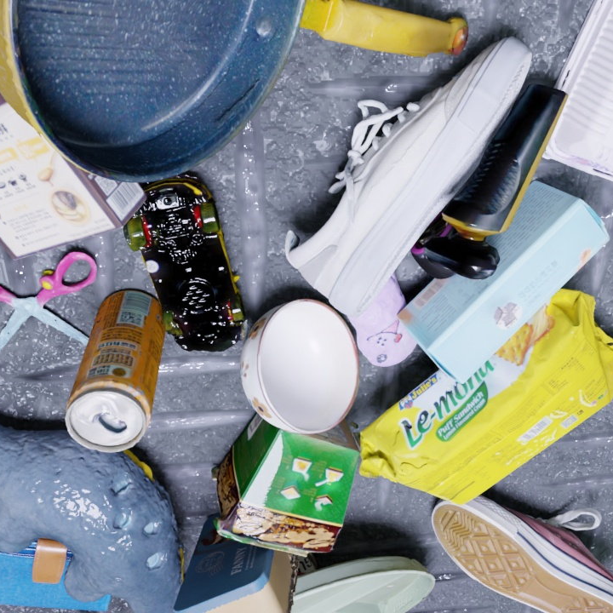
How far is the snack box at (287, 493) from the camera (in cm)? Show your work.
Edge pixels: (213, 474), (356, 473)
Real size across the view ≈ 13.1 cm
Size in the image = √((356 − 213)² + (474 − 473)²) = 143 px
Focal length ≈ 780 px
Distance = focal length × real size / size in the image = 780 × 13.1 / 143 = 71.5 cm
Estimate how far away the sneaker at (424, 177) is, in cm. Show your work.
Edge pixels: (530, 49), (310, 287)
Real size across the view ≈ 24.8 cm
Size in the image = √((530 − 310)² + (287 − 49)²) = 324 px
Distance = focal length × real size / size in the image = 780 × 24.8 / 324 = 59.7 cm
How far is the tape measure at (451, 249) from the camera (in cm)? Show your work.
Edge pixels: (421, 235), (488, 276)
Real size across the view ≈ 6.6 cm
Size in the image = √((488 − 421)² + (276 − 235)²) = 79 px
Distance = focal length × real size / size in the image = 780 × 6.6 / 79 = 65.2 cm
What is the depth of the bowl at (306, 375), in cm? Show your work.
Edge pixels: (299, 299), (299, 434)
Real size across the view ≈ 11.6 cm
Size in the image = 434 − 299 = 135 px
Distance = focal length × real size / size in the image = 780 × 11.6 / 135 = 67.0 cm
